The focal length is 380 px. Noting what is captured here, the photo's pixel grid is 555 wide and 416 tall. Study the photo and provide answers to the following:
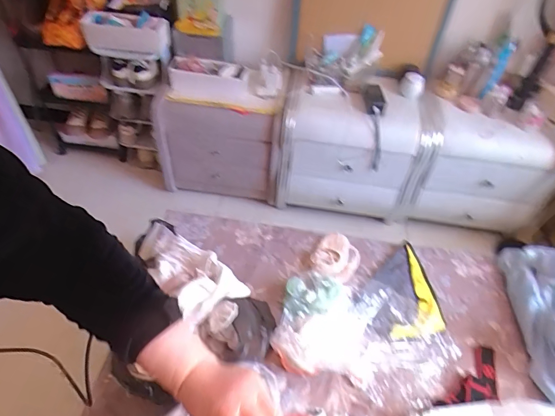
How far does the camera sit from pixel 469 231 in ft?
5.190

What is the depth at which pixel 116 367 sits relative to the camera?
2.138 ft

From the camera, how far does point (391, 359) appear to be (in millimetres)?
684

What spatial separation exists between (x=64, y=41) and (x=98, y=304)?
1.262 meters

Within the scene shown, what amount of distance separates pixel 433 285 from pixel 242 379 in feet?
2.353

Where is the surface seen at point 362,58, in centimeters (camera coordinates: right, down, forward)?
(30.2, -53.3, 134.1)

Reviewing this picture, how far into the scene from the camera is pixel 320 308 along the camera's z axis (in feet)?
2.685

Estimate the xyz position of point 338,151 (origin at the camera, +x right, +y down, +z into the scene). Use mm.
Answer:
(216, -199, 1318)

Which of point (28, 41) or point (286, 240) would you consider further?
point (28, 41)

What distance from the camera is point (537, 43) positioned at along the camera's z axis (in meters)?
1.344

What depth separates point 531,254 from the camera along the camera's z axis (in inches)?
40.46

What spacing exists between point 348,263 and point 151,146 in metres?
1.024

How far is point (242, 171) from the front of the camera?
1458mm

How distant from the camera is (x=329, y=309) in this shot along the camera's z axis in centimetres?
82.0

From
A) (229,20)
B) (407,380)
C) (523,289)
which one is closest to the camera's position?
(407,380)

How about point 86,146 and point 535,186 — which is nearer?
point 535,186

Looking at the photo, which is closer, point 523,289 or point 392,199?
point 523,289

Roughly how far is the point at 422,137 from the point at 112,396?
1159 mm

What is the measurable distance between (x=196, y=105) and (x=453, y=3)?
0.939 m

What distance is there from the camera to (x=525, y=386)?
81.0 cm

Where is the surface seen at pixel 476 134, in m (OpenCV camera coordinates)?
(0.693, -0.257, 1.307)

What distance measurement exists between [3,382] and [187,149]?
37.90 inches

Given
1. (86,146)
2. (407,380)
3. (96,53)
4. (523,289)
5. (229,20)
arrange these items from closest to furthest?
(407,380)
(523,289)
(96,53)
(229,20)
(86,146)
